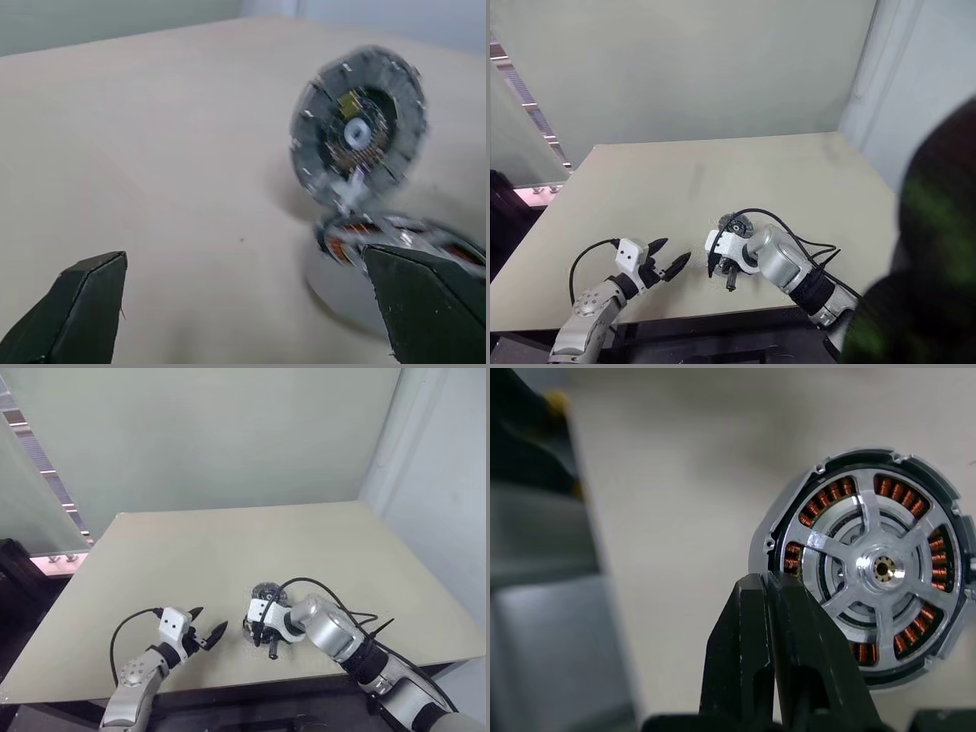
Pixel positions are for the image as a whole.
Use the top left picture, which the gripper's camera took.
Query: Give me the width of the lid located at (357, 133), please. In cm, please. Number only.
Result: 7.1
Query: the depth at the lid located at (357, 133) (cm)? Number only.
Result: 19.5
